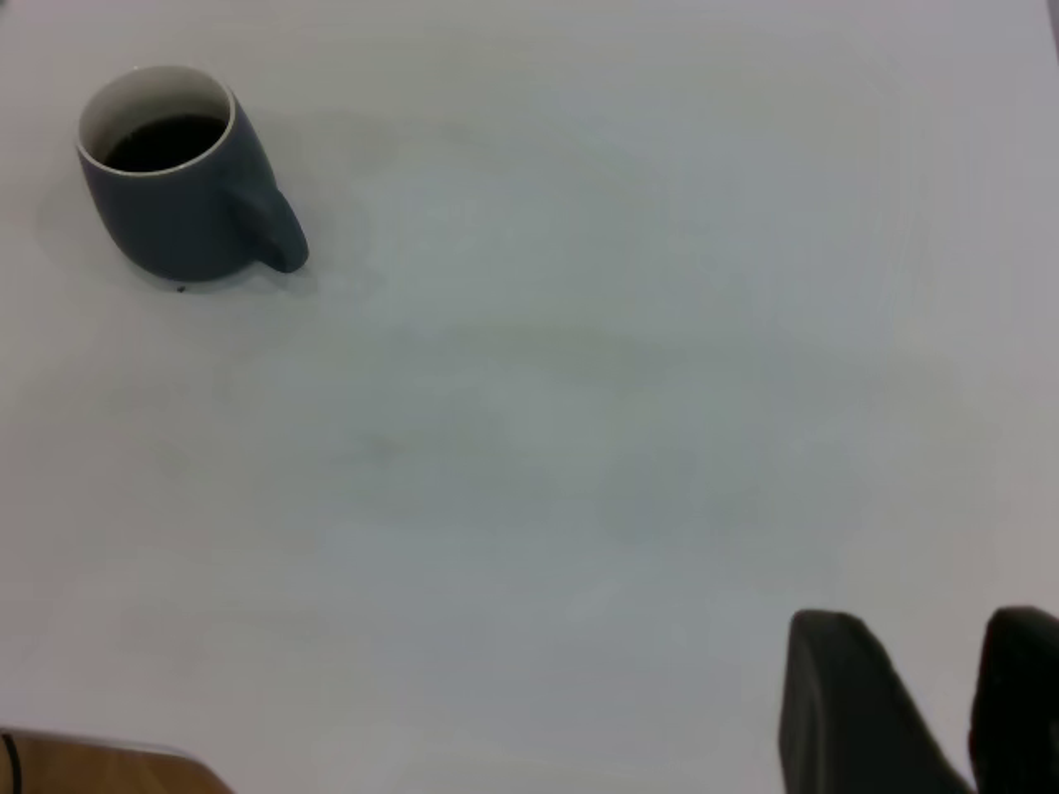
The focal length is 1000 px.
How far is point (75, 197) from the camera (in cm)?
60.6
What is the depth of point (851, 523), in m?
0.509
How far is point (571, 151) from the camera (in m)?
0.630
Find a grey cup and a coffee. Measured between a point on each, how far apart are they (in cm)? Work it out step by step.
Grey cup: at (192, 222), depth ≈ 54.1 cm
Coffee: at (162, 144), depth ≈ 56.8 cm
Gap in the image plane ≈ 5.4 cm
Depth gap = 56.8 − 54.1 = 2.7 cm
Distance = √(gap in the image plane² + depth gap²) = √(5.4² + 2.7²) = 6.0 cm
